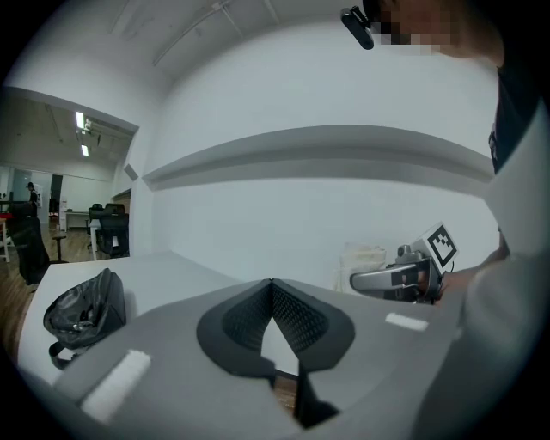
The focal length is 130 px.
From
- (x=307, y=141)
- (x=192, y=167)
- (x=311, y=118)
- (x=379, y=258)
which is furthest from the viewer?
(x=192, y=167)

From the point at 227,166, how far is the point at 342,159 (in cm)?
66.2

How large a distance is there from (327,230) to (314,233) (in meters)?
0.063

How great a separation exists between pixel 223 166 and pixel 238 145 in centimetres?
22.8

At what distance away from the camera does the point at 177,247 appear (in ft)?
3.217

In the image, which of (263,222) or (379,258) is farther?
(263,222)

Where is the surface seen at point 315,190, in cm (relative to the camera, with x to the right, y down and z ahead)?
(20.3, -13.0, 57.8)

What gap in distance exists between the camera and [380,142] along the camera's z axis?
1.378 ft

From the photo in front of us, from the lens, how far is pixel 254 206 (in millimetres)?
692

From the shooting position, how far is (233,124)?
56.1 centimetres

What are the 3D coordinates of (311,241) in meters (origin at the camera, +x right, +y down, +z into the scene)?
(0.182, 0.105, 0.581)

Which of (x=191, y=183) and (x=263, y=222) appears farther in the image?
(x=191, y=183)

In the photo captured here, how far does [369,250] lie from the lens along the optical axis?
0.583 ft

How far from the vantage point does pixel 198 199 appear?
87.2cm

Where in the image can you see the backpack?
(85, 314)

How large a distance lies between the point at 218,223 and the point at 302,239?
519 millimetres

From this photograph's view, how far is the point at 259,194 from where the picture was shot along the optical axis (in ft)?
2.240

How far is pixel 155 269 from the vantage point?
632 mm

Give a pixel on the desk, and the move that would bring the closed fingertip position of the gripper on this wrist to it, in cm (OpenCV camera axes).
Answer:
[163, 268], offset (-71.8, 27.7, 56.6)
